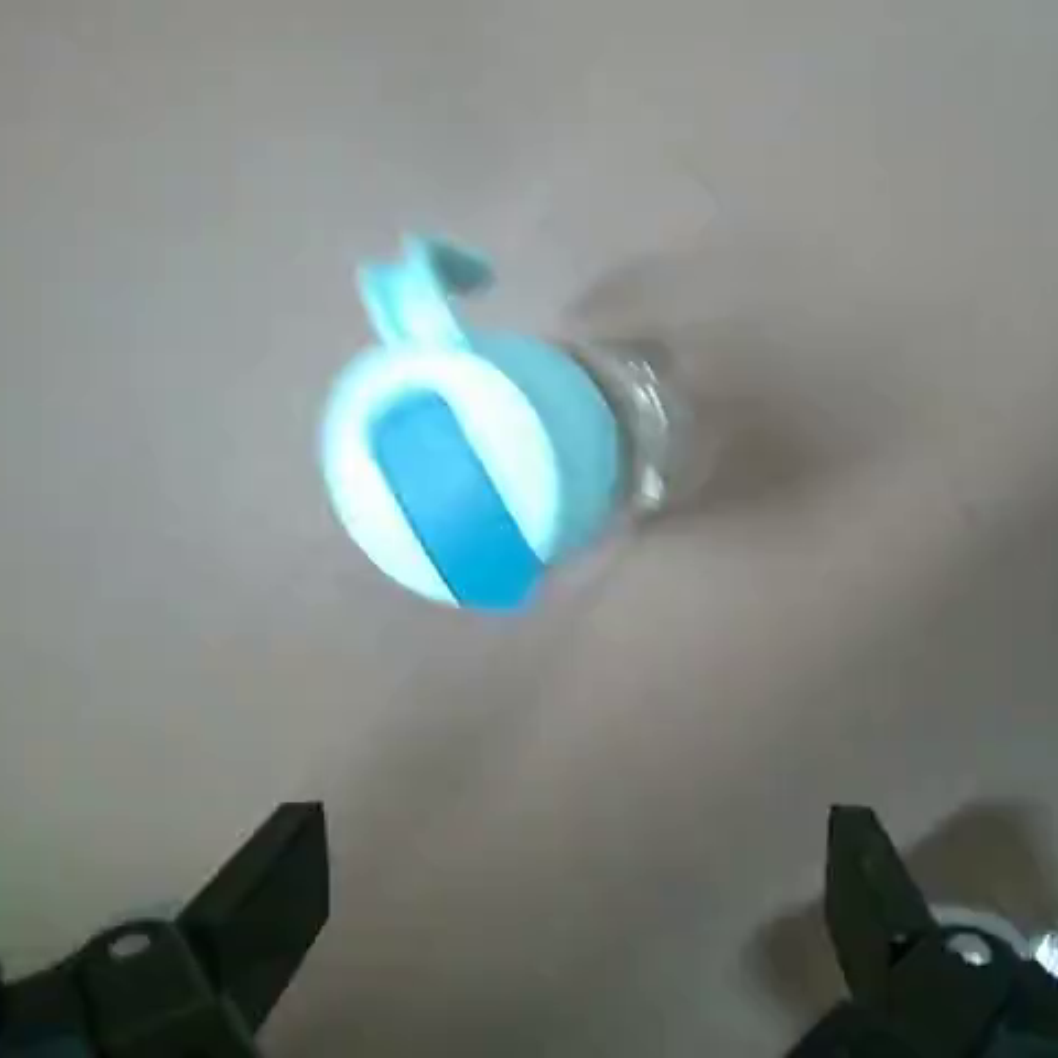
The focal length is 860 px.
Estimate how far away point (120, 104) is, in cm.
39.1
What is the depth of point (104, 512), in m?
0.424
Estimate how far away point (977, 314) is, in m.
0.351
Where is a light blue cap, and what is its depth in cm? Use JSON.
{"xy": [470, 441], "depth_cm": 18.7}
